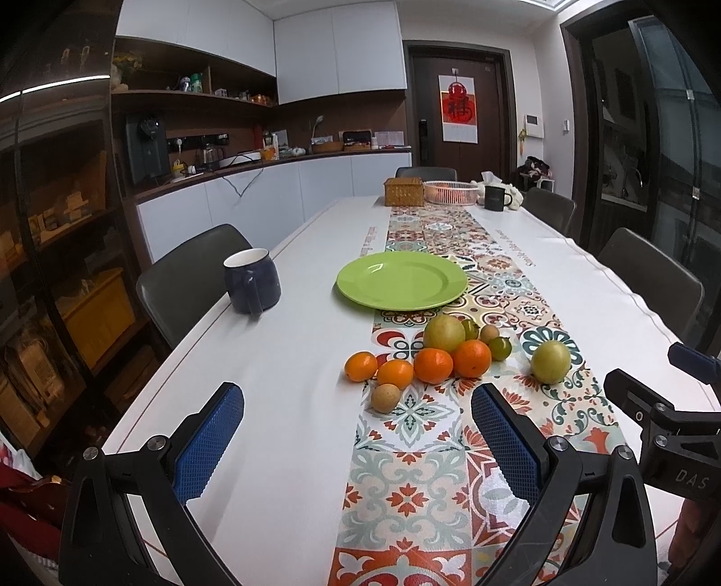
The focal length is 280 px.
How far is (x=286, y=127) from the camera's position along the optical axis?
6.775 ft

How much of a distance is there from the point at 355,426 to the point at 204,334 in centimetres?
29.0

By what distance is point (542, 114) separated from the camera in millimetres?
1600

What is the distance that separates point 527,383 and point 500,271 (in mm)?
304

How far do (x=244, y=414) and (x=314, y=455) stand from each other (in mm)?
91

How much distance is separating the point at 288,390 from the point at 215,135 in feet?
6.371

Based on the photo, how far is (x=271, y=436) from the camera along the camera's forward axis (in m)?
0.236

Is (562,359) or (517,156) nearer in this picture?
(562,359)

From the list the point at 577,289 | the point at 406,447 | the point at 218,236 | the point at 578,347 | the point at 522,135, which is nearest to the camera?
the point at 406,447

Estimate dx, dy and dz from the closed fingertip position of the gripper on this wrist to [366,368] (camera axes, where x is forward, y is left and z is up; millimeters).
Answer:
(150, -10, -29)

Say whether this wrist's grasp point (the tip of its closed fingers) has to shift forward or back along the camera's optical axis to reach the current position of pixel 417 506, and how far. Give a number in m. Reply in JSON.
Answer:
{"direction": "forward", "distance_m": 0.038}

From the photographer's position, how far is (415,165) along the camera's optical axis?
2074mm

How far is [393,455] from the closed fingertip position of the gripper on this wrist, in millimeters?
129

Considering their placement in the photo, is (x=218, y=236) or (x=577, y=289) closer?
(x=577, y=289)

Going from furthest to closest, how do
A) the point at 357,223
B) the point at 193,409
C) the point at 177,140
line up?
the point at 177,140
the point at 357,223
the point at 193,409

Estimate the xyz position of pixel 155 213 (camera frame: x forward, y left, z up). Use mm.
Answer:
(762, 726, 335)

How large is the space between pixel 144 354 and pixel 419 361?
1210 millimetres

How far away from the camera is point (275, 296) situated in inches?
17.47

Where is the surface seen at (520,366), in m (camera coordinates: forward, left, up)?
(0.283, -0.193, -0.071)

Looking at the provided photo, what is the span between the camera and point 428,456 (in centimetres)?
20.8

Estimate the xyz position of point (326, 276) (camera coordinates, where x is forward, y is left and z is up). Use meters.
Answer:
(0.529, 0.060, 0.057)

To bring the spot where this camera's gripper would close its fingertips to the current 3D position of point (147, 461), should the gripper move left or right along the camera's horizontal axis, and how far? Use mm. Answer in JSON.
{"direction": "left", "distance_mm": 59}

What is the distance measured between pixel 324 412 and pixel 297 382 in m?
0.055

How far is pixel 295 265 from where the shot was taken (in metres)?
0.594

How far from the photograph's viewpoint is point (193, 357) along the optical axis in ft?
1.127

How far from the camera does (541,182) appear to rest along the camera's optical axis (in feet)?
5.737

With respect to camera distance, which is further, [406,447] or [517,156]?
[517,156]
